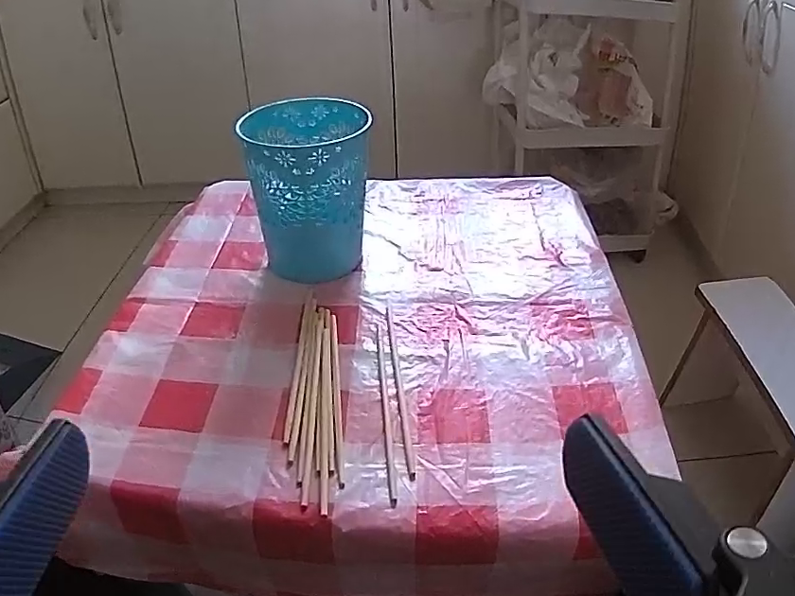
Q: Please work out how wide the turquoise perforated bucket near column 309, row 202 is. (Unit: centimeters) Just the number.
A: 11.1
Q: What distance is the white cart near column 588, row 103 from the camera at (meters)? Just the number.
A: 1.163
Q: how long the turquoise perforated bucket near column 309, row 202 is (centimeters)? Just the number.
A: 19.9
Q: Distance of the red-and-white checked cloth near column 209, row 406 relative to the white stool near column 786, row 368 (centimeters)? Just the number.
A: 75.0
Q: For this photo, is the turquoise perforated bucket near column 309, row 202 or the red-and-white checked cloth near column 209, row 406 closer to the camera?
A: red-and-white checked cloth
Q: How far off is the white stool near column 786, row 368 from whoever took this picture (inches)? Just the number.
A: 24.1
